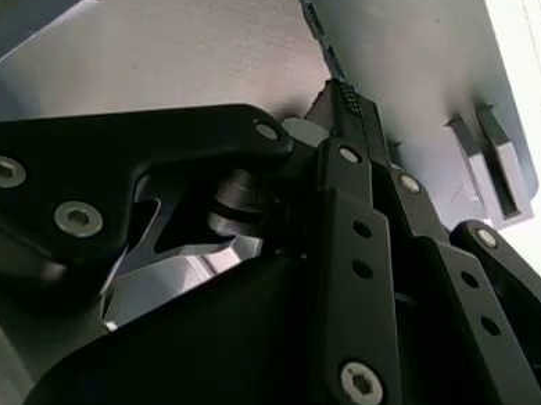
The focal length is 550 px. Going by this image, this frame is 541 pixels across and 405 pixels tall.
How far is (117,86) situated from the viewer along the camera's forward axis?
7.61 inches

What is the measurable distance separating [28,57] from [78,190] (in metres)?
0.129

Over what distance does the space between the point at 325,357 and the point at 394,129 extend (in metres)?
0.142

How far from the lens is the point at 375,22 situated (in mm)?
174

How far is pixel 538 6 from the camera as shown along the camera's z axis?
0.567ft

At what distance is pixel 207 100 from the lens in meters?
0.195

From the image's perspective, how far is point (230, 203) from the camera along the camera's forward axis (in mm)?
114

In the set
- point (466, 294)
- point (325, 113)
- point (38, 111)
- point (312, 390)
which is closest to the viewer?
point (312, 390)

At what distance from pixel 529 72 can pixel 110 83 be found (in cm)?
14.8

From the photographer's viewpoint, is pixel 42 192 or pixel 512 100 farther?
pixel 512 100

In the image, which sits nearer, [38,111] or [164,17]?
[164,17]

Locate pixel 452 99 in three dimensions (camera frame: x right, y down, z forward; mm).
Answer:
(65, -37, 189)

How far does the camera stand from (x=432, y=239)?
0.346ft

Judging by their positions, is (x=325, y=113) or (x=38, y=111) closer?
(x=325, y=113)

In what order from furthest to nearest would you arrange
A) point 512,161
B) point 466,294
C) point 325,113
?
point 512,161 → point 325,113 → point 466,294

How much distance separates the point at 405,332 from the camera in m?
0.090

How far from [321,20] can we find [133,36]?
0.206ft

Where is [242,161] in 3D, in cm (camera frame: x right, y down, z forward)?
(-0.6, -0.8, 11.0)

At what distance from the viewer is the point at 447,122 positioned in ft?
0.639

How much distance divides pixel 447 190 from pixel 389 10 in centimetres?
7.7

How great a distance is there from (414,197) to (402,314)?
3.7 cm

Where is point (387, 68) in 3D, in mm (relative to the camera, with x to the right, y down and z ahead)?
(40, -46, 184)

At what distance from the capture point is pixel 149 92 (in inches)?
7.63
